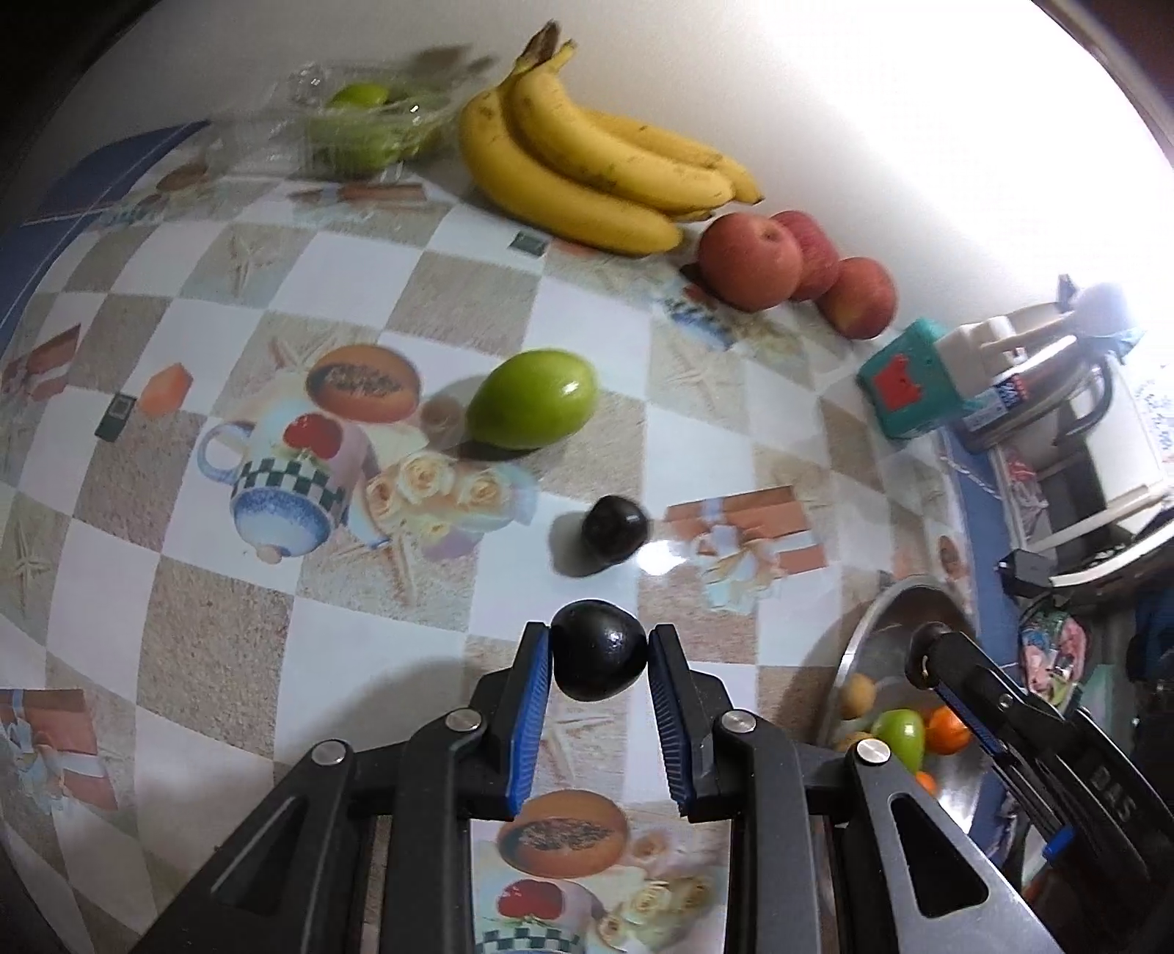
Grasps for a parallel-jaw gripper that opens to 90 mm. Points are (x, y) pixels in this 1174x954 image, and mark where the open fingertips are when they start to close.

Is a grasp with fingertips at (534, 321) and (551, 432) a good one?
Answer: No

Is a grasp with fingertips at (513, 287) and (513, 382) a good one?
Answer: No

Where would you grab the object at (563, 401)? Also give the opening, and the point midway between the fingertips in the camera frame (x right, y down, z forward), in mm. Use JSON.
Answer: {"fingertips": [[427, 398], [617, 429]], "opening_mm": 84, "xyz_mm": [-29, -44, 184]}

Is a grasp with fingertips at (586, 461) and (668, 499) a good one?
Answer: No

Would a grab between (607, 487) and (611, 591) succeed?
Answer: Yes

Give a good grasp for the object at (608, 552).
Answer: [[573, 487], [639, 583]]

